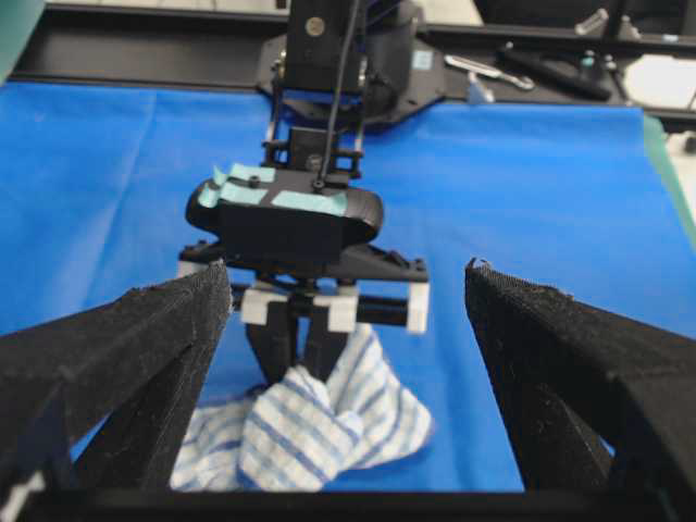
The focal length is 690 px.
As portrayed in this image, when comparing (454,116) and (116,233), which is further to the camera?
(454,116)

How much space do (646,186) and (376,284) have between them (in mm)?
304

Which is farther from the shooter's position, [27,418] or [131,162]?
[131,162]

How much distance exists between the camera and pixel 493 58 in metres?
0.866

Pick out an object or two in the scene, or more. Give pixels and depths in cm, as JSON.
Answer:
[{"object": "towel", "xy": [315, 430], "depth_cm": 38.7}]

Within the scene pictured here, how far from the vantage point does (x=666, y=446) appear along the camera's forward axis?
8.7 centimetres

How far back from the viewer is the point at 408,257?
0.578 meters

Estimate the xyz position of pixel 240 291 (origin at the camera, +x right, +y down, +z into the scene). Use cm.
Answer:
(-5.4, 2.0, 39.7)

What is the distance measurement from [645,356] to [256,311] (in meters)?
0.299

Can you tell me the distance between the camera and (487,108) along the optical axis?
74.1 centimetres

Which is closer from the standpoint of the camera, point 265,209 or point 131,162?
point 265,209

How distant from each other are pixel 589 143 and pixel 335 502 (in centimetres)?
70.1

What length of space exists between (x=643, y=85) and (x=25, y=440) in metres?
0.883

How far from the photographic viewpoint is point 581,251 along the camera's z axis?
593 millimetres

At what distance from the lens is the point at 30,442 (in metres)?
0.089

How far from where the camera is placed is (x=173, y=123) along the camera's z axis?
0.707 metres

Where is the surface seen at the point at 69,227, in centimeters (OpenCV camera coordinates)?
(-22.7, -2.4, 58.7)

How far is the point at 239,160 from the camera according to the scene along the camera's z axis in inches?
26.21
